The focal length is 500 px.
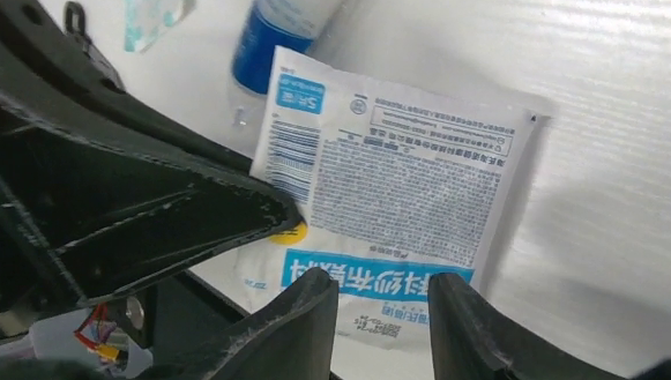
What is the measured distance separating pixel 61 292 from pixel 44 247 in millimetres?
18

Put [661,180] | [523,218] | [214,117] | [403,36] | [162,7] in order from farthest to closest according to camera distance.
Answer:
[162,7] > [214,117] > [403,36] > [523,218] > [661,180]

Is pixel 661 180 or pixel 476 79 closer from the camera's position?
pixel 661 180

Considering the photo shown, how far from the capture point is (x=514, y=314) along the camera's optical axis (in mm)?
180

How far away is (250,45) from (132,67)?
194 millimetres

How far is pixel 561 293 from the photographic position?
0.543ft

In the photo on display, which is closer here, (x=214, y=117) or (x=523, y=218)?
(x=523, y=218)

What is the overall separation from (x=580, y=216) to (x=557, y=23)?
64 millimetres

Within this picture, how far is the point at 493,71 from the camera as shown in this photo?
6.92 inches

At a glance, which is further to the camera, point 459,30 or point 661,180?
point 459,30

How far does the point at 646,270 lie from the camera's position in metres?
0.144

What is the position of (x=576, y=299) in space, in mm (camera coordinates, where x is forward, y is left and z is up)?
(162, -83, -38)

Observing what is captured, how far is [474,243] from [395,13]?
9.8cm

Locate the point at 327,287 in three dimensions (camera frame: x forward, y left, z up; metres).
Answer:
(0.132, 0.002, -0.026)

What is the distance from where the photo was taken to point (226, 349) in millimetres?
85

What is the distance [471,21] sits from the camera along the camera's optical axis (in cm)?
18.0

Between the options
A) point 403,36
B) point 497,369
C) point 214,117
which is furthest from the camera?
point 214,117

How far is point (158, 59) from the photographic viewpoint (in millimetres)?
355

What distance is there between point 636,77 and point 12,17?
0.198 m

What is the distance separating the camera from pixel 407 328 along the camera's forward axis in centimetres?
19.6

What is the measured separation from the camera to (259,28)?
0.221 m

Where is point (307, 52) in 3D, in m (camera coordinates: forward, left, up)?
(0.246, 0.012, 0.066)

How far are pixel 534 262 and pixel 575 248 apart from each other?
1.6 cm
